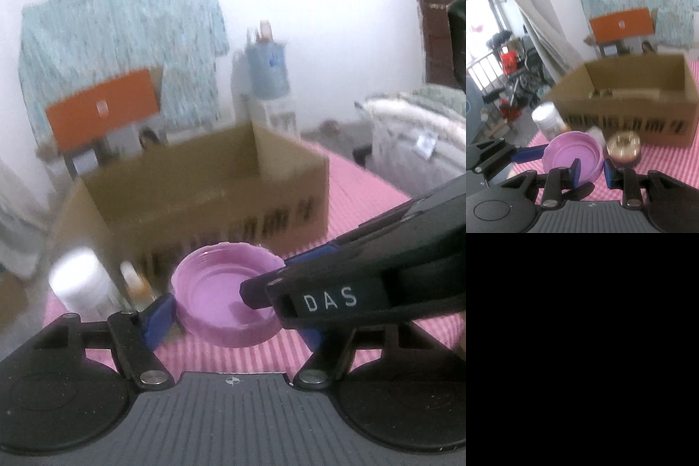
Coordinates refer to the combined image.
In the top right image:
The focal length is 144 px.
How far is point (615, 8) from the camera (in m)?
1.155
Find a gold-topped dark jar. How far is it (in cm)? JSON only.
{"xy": [623, 148], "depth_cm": 22.4}
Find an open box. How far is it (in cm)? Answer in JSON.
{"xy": [632, 110], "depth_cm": 21.7}
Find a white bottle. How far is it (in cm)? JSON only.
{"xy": [548, 119], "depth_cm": 26.0}
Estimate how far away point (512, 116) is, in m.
1.665
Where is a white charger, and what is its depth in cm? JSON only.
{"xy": [596, 132], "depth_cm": 26.5}
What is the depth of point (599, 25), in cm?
81.9
